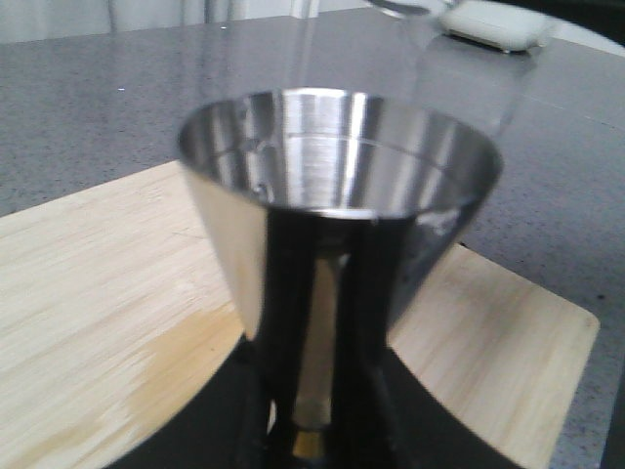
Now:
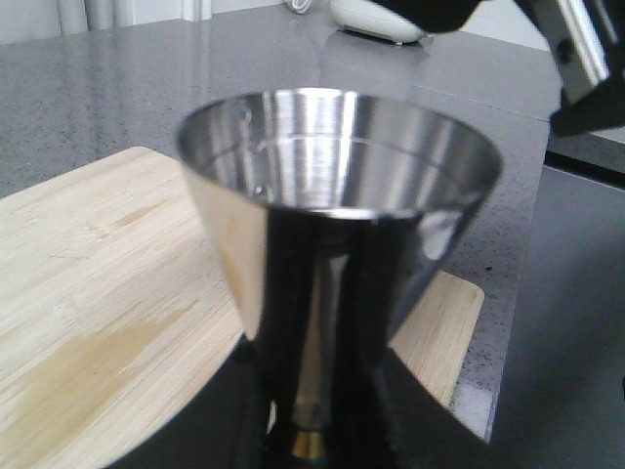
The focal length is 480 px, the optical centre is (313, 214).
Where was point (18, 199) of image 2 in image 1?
[146, 177]
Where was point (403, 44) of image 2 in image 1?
[511, 52]
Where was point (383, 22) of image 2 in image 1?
[493, 29]
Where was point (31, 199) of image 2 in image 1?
[157, 178]
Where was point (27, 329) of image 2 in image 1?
[154, 298]
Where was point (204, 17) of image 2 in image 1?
[311, 15]
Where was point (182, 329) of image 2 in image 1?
hidden
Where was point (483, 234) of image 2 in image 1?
[596, 261]
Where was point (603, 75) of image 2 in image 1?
out of view
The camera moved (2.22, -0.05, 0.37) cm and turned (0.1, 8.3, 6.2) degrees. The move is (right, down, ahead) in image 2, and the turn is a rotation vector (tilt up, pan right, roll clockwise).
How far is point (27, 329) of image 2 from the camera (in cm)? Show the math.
Match in image 1: (154, 298)
Lens distortion: small
With the camera's turn undone = (154, 298) rotated by (-0.1, -8.3, -6.2) degrees = (83, 326)
Parallax in x = 83 - 27 = 56 px
Pixels from centre = 83 - 313 = -230 px
Depth = (focal length × move right - pixels from centre × move ahead) / parallax = (480 × 2.22 - (-230) × 0.37) / 56 = (1065.6 - (-85.1)) / 56 = 1150.7 / 56 = 20.5 cm
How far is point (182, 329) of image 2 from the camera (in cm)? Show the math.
Match in image 1: hidden, so can't triangulate
Depth ≈ 22.7 cm
